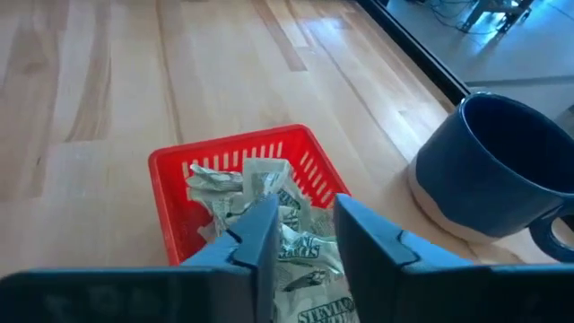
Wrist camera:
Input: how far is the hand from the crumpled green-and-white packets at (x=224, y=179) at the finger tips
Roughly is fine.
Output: The fingertips are 9 cm from the crumpled green-and-white packets at (x=224, y=179).
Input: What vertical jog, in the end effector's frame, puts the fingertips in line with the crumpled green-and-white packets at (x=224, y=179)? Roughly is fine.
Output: For the arm to point straight at the crumpled green-and-white packets at (x=224, y=179), its up/down shift in the gripper's own frame is 2 cm down.
